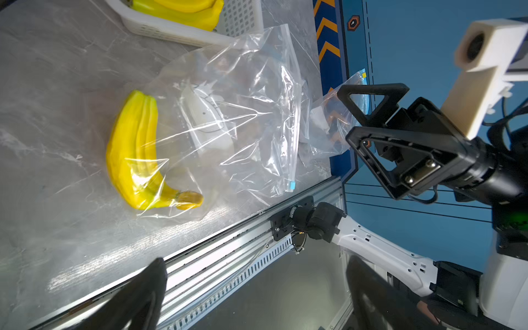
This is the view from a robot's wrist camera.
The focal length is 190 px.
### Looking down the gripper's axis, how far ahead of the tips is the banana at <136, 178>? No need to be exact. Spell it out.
Fifteen centimetres

